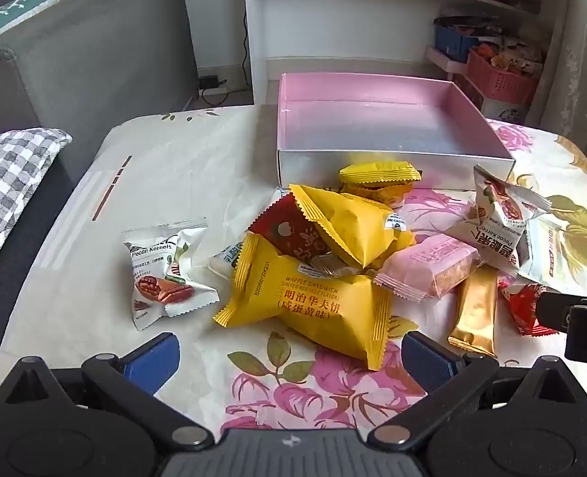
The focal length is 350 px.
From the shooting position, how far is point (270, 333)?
0.780 feet

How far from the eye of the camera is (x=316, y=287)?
213 millimetres

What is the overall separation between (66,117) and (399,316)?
0.535m

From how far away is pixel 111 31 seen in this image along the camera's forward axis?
0.508 meters

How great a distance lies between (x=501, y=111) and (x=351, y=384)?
1.031 meters

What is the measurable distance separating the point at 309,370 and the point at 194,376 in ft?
0.261

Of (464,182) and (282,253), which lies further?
(464,182)

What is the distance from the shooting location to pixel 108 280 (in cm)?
26.9

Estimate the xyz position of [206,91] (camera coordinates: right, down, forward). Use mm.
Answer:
(-306, -528, 1121)

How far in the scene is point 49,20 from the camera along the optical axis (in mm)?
336

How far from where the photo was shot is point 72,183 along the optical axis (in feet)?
1.506

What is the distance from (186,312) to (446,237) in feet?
0.687

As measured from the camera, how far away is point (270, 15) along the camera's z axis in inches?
39.81

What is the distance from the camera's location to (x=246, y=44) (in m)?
1.036

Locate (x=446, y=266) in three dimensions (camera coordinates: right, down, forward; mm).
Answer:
(100, 18, 210)

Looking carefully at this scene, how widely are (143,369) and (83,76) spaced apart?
1.853ft

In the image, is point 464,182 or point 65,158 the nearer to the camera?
point 464,182

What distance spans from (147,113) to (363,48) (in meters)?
0.827

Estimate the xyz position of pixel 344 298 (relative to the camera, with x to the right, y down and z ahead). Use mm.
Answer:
(32, 38, 212)

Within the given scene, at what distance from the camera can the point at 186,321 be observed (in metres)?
0.244

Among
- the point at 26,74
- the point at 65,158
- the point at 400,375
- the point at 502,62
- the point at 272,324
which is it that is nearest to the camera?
the point at 400,375

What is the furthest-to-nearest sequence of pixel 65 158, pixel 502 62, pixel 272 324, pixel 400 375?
pixel 502 62 > pixel 65 158 > pixel 272 324 > pixel 400 375

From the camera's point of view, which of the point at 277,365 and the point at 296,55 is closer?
the point at 277,365
